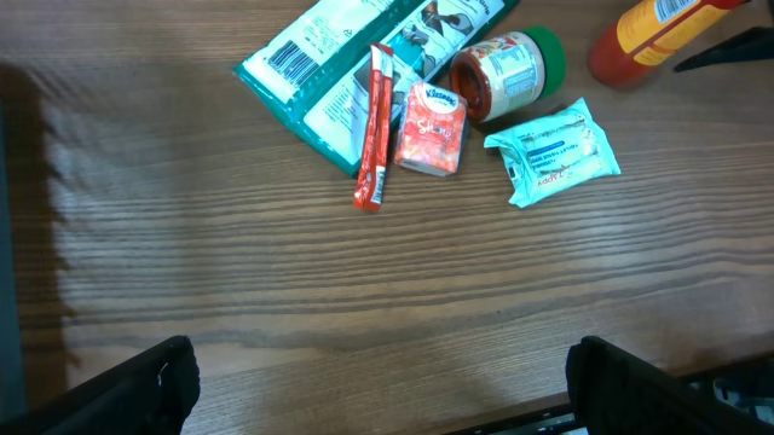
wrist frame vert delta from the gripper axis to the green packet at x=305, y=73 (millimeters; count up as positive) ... +35
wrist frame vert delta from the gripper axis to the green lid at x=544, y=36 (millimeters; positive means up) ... +65
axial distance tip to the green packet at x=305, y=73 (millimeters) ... 295
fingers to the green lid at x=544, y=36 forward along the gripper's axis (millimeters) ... 305
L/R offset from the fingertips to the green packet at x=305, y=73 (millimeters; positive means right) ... -73
